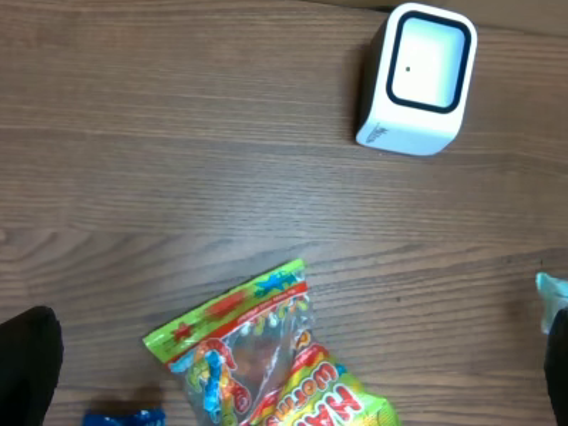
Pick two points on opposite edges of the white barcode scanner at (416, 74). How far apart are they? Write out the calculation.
Actual size ≈ 13.5 cm
Opposite edges: (401, 152), (430, 8)
Size in the image = √((430 - 401)² + (152 - 8)²) = 147 px
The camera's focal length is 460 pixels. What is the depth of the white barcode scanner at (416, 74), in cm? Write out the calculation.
Distance = focal length × actual size / size in the image = 460 × 13.5 / 147 = 42.2 cm
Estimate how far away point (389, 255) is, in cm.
44.5
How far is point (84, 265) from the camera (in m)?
0.387
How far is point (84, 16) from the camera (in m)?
0.440
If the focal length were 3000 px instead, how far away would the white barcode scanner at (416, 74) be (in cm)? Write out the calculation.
Distance = focal length × actual size / size in the image = 3000 × 13.5 / 147 = 275.5 cm
